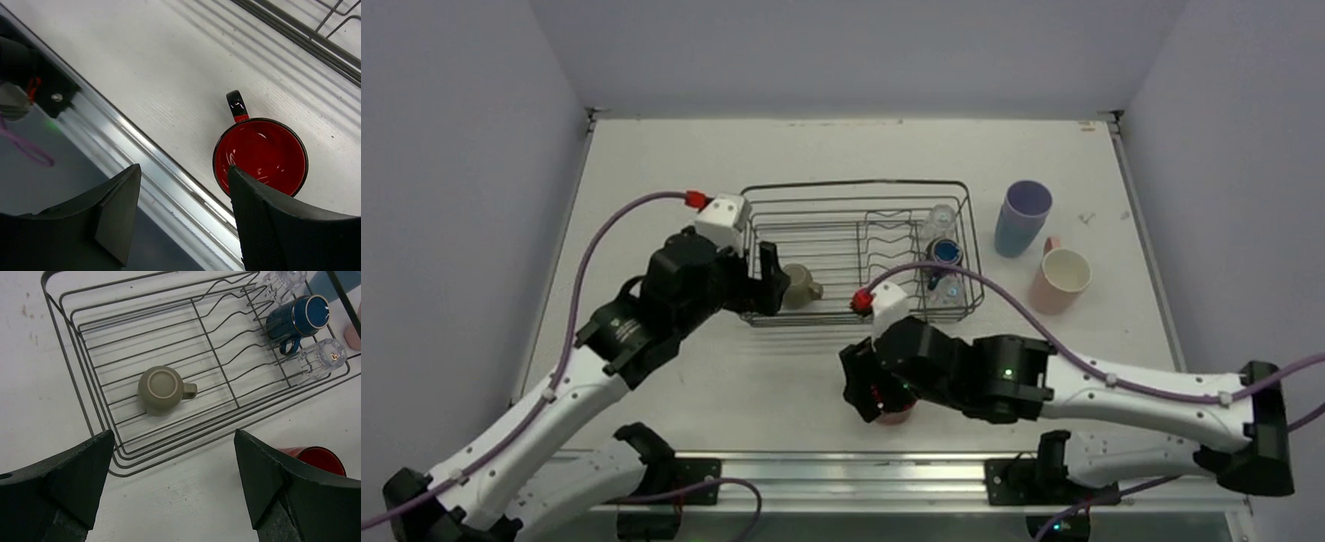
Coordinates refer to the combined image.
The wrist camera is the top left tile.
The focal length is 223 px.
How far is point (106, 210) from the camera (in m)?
0.09
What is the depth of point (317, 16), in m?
0.26
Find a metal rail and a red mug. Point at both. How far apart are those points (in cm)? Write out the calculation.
Metal rail: pixel (141, 141), depth ~ 32.7 cm
Red mug: pixel (261, 155), depth ~ 28.3 cm
Gap across the image ~ 16.2 cm
Depth gap = 32.7 - 28.3 = 4.4 cm
Total distance = sqrt(gap across the image**2 + depth gap**2) = sqrt(16.2**2 + 4.4**2) = 16.8 cm
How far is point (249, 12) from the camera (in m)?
0.28
